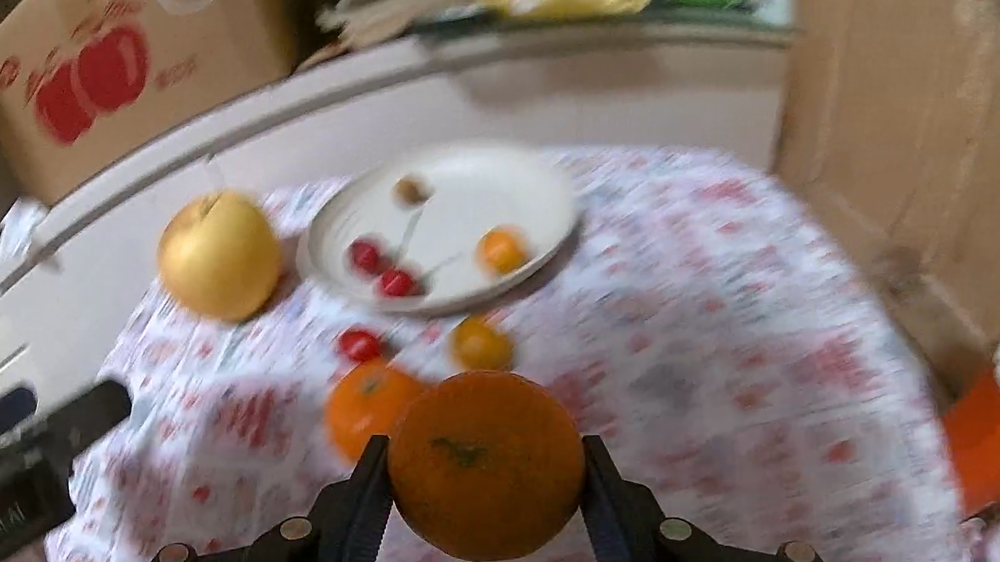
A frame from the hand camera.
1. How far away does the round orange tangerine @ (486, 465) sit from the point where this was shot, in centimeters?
9.3 cm.
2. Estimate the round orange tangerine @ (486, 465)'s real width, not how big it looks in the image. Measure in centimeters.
4.7 cm.
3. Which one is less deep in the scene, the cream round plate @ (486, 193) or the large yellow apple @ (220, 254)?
The large yellow apple.
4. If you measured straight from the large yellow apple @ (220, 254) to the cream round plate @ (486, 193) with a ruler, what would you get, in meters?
0.200 m.
